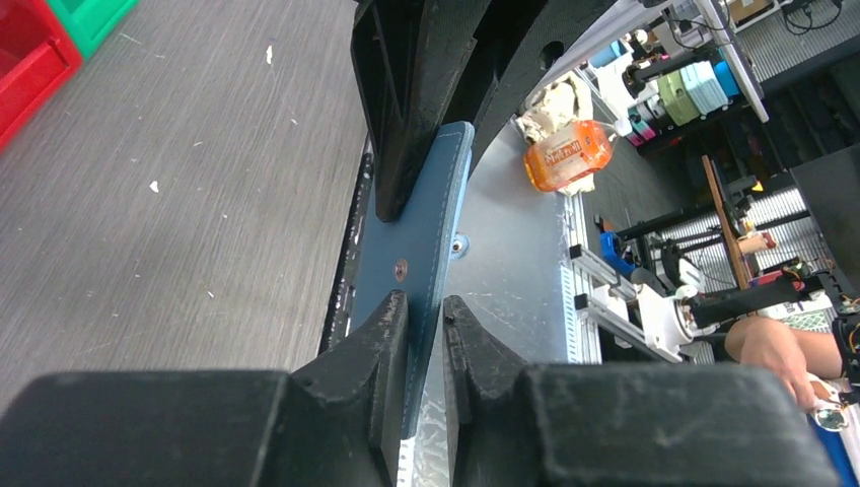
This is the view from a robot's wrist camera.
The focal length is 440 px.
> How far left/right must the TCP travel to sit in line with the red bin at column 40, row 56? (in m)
That's 0.278 meters to the left.
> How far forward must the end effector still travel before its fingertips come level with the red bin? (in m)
That'd be 0.223 meters.
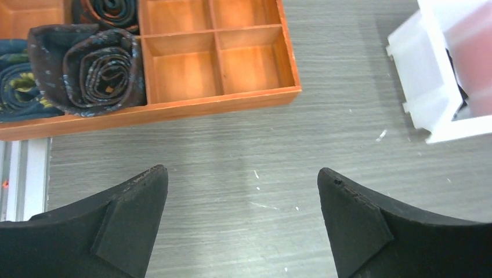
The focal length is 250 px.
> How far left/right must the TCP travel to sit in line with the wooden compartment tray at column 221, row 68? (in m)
That's 0.027 meters to the left.
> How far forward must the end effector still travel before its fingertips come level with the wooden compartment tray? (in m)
That'd be 0.183 meters.
